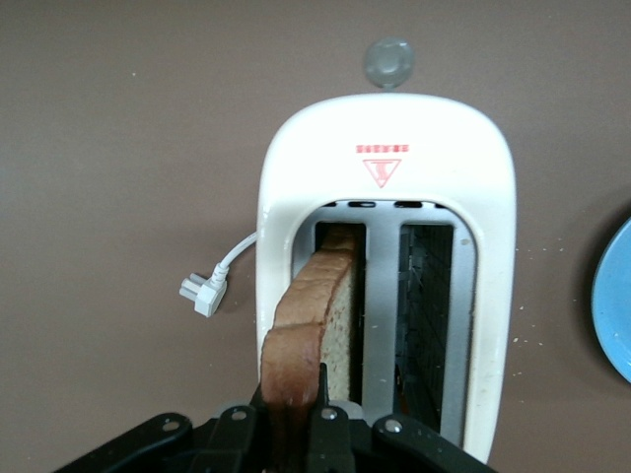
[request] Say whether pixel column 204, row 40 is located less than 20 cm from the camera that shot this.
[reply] No
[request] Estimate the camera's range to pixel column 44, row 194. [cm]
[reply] 36.8
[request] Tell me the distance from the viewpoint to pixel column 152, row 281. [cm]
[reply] 37.2
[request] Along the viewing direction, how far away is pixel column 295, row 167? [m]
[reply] 0.180
